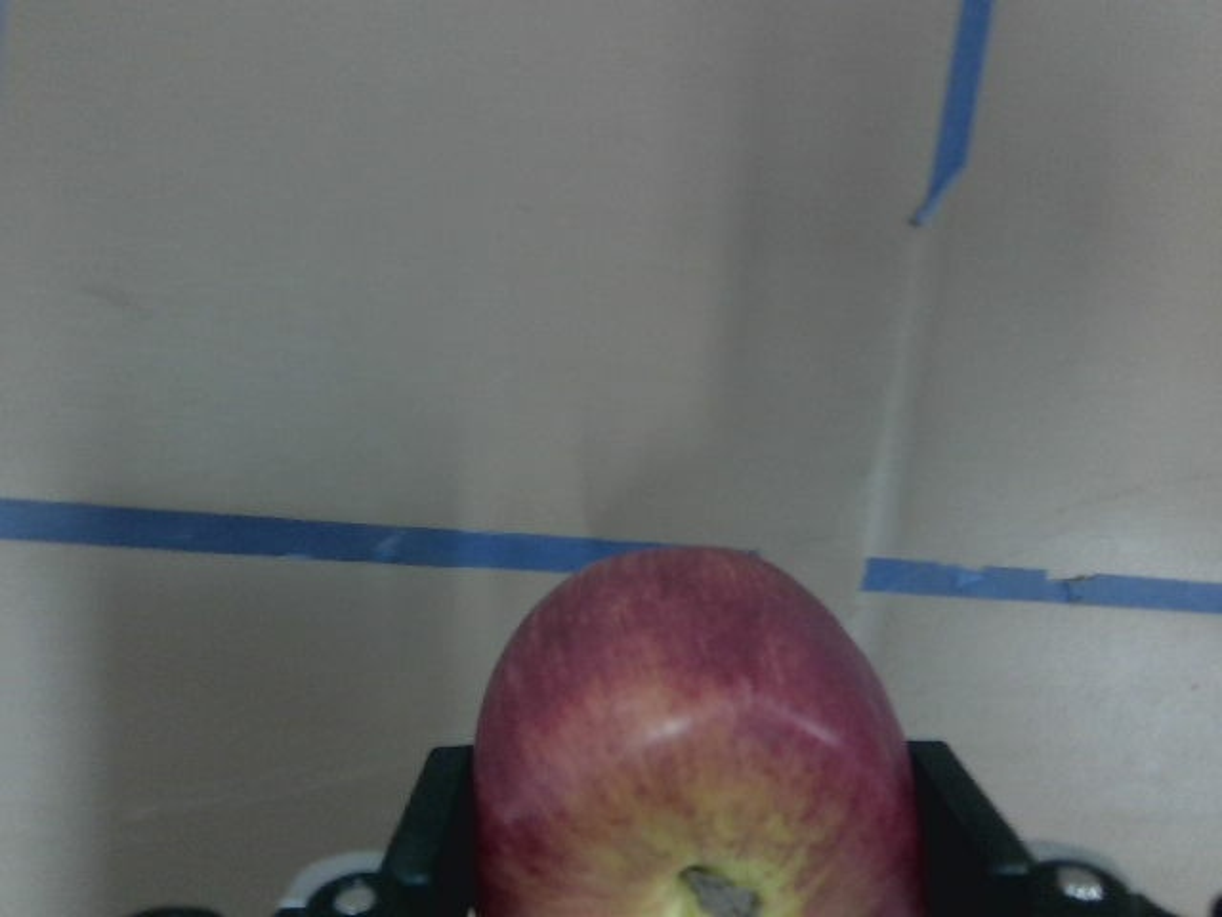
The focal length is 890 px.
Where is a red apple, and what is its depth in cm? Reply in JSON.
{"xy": [694, 753], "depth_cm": 13.6}
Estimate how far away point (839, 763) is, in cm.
13.7
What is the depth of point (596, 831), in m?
0.136
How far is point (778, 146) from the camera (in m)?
0.236
